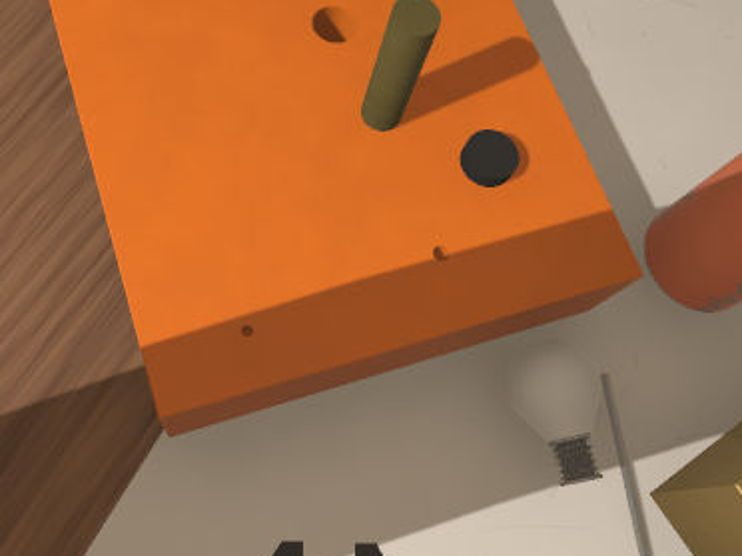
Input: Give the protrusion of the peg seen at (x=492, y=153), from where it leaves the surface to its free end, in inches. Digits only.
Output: 0.3
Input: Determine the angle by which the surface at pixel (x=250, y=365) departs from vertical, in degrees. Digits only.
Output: 90
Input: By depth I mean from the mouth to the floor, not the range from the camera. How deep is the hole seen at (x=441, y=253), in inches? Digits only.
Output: 0.2
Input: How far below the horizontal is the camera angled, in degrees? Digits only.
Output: 66
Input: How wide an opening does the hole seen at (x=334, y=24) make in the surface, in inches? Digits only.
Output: 0.7
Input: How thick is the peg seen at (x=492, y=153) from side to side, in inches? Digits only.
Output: 0.8
